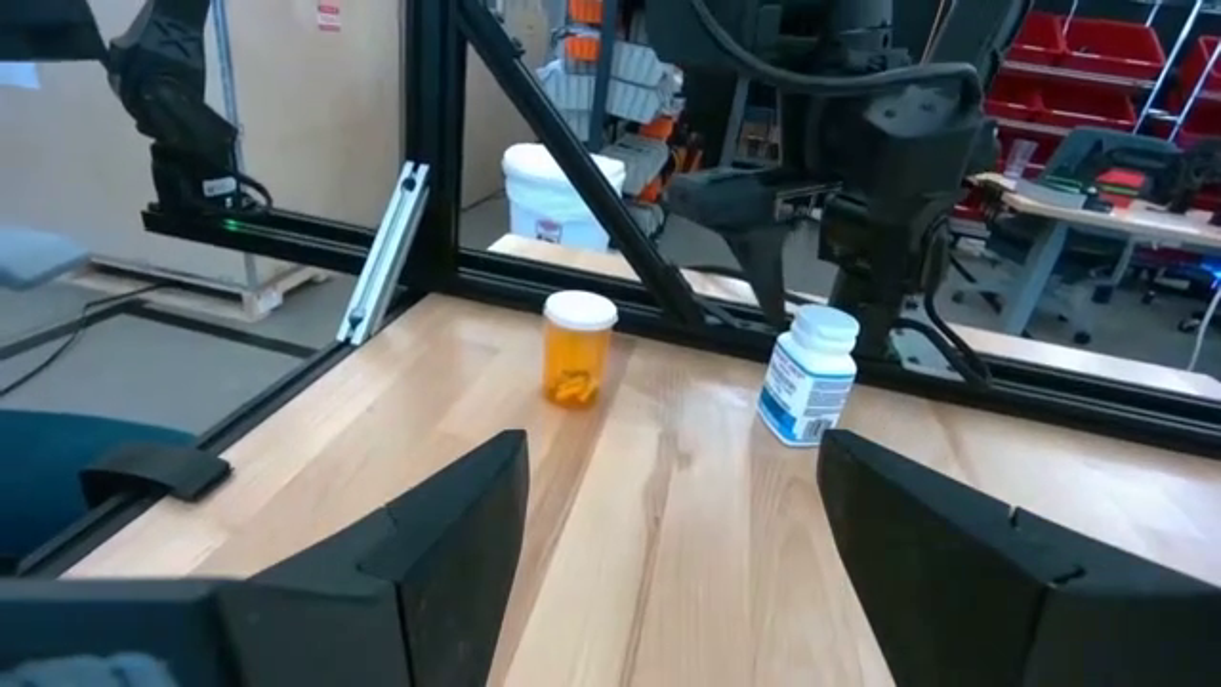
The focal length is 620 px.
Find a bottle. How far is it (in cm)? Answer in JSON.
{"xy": [811, 369], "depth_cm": 37.5}
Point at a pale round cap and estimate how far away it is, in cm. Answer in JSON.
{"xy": [582, 312], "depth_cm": 38.2}
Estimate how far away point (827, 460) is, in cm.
10.3
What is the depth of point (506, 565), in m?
0.09
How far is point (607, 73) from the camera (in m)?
2.32
